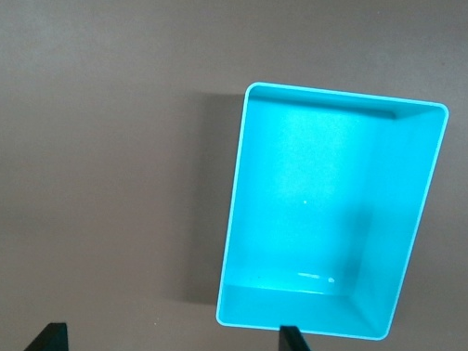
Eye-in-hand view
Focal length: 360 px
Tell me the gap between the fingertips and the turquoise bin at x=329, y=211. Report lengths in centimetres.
approximately 44.5cm
